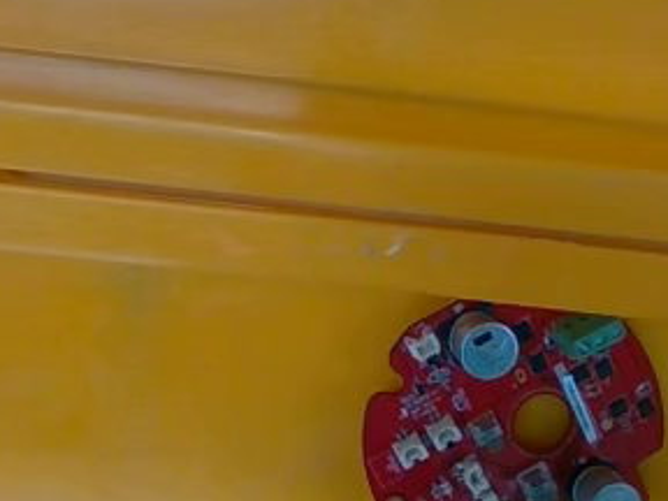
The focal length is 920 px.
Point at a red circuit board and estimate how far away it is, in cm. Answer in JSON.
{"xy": [620, 393], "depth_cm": 27.0}
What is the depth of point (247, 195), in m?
0.193
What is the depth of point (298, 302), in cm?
26.5
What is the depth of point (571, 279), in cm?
19.8
